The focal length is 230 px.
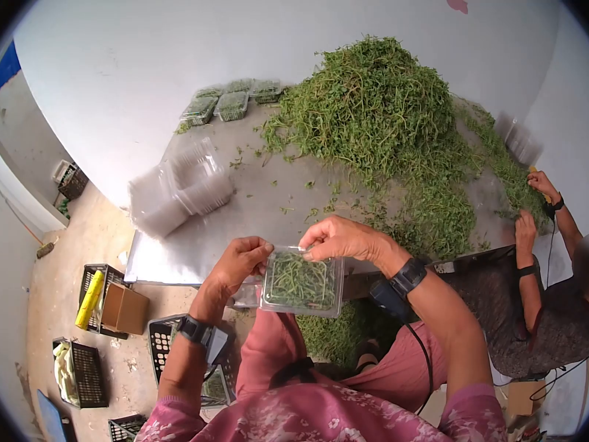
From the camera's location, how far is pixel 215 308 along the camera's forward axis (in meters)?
0.327

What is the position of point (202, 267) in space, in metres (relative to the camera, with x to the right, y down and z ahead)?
(-0.192, 0.097, 0.440)

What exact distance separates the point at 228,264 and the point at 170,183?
24.3cm

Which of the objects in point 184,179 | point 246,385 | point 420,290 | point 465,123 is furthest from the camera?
point 465,123

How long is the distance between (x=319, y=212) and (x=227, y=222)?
0.210 m

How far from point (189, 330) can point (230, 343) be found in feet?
2.781

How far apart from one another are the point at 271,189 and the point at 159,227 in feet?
0.913

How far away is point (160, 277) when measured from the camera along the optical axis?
0.436 m

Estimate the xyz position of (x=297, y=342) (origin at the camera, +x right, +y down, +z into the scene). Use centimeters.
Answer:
(0.7, 29.8, 49.8)

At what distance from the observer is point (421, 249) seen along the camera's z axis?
42.7 centimetres

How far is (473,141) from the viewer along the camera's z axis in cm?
63.9

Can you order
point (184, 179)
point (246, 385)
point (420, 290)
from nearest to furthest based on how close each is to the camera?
1. point (420, 290)
2. point (246, 385)
3. point (184, 179)

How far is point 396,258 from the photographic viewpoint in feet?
0.990

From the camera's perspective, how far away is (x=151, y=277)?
1.436 ft

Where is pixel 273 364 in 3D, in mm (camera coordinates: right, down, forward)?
(-49, 316, 427)

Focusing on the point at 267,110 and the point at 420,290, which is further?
the point at 267,110

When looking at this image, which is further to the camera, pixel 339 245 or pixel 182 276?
pixel 182 276

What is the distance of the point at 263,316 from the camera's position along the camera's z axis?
52.7 cm

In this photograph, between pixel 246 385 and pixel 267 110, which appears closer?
pixel 246 385

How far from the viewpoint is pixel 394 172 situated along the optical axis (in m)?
0.548

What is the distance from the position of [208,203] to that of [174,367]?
342mm

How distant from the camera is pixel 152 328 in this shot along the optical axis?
0.887 metres

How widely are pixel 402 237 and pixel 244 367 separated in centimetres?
44.7
